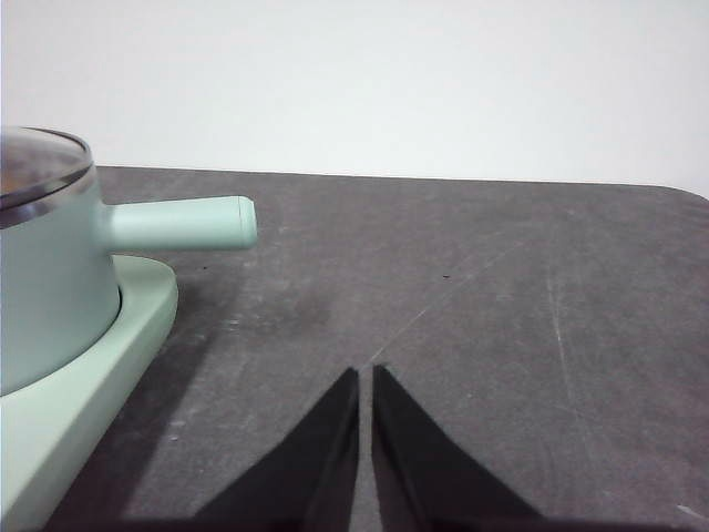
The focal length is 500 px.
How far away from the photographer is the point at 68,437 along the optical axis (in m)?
0.221

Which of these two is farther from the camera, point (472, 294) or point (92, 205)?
point (472, 294)

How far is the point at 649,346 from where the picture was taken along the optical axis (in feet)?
1.247

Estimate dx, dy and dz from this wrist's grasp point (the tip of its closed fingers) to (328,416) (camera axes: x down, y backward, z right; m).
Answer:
(-0.001, 0.028, -0.008)

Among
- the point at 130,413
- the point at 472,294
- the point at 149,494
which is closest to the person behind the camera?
the point at 149,494

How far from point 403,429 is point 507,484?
21.1cm

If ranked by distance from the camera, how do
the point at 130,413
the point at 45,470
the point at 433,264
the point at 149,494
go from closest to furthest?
the point at 45,470 → the point at 149,494 → the point at 130,413 → the point at 433,264

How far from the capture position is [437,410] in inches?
12.35

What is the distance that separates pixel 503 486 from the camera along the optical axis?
0.074 metres

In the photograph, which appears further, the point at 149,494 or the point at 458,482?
the point at 149,494

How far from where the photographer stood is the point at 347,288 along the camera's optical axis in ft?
1.459

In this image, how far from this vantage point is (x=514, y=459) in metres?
0.282

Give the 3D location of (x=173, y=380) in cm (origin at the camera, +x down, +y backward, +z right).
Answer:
(7.7, -33.2, -12.6)

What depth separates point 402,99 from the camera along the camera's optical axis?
2.232 feet

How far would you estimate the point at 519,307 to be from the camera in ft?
1.391

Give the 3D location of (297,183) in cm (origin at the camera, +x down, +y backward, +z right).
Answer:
(-11.2, -69.0, -9.1)

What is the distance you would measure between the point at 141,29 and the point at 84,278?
0.513 meters

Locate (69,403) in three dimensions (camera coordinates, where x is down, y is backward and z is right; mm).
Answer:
(65, -234, -137)

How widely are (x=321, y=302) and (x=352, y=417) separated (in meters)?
0.325

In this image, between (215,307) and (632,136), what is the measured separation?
1.984 ft

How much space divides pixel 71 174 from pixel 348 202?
408mm

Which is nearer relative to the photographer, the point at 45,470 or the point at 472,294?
the point at 45,470

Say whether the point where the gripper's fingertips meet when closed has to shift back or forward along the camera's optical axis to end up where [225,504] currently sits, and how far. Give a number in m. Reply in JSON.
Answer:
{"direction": "back", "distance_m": 0.054}

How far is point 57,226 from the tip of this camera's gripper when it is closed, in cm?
19.2

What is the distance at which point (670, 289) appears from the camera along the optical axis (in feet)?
1.506

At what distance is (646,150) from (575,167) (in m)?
0.096

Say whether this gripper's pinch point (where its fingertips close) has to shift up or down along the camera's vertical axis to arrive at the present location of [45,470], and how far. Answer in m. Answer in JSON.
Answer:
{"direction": "down", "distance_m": 0.055}
